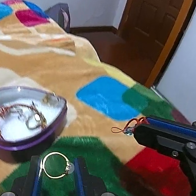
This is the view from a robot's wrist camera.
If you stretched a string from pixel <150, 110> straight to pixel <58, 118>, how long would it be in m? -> 0.18
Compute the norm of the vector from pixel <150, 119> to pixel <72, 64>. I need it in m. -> 0.24
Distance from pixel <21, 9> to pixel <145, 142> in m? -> 0.70
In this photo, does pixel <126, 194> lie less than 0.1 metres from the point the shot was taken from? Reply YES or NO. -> NO.
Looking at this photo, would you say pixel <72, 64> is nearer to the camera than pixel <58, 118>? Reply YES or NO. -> NO.
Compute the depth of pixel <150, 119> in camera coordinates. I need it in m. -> 0.15
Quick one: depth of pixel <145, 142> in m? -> 0.14
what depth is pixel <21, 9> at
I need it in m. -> 0.62
